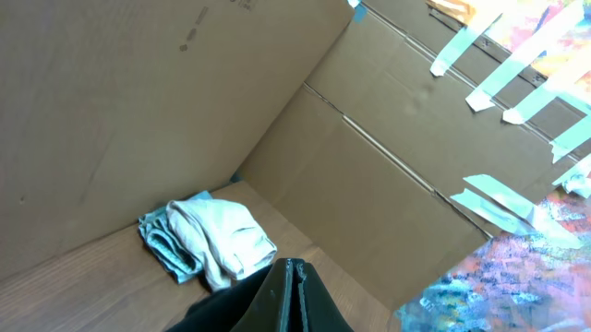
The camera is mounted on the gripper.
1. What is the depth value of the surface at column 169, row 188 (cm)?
Around 81cm.
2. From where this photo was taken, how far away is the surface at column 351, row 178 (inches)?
Around 42in.
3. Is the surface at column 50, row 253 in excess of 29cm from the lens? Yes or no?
Yes.
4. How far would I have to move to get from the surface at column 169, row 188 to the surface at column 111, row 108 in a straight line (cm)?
Around 41cm.
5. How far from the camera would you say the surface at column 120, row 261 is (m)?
Around 0.69m.
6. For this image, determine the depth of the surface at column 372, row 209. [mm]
Around 1052mm.
